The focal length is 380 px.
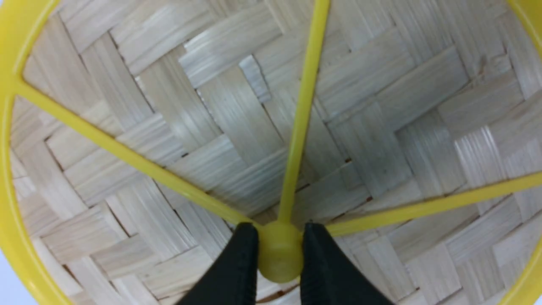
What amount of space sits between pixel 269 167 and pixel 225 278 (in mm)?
44

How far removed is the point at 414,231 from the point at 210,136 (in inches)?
3.02

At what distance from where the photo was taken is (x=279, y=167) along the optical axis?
0.395 feet

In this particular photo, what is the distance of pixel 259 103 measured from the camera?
4.58 inches

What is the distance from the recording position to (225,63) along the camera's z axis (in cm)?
11.4

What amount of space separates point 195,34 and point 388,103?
62 mm

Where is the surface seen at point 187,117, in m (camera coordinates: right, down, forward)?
(-0.026, -0.012, 0.117)

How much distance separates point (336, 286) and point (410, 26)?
0.081 metres

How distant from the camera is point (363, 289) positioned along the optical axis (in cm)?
8.0

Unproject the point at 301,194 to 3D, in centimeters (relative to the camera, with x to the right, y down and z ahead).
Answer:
(0.9, 1.2, 12.5)

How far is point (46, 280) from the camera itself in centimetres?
13.7

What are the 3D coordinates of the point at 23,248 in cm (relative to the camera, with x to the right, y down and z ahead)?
(-8.7, 3.2, 13.3)

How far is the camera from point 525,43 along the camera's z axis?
0.121 meters

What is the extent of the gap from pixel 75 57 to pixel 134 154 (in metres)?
0.034

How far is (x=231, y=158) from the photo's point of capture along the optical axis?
0.393 ft

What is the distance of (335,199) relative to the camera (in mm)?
125

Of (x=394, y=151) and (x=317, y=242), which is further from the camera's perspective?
(x=394, y=151)

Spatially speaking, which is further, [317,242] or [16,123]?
[16,123]

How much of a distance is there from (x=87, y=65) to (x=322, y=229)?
0.086 m

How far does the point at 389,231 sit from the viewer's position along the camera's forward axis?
13.1 centimetres

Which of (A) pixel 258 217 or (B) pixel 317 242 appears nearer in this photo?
(B) pixel 317 242
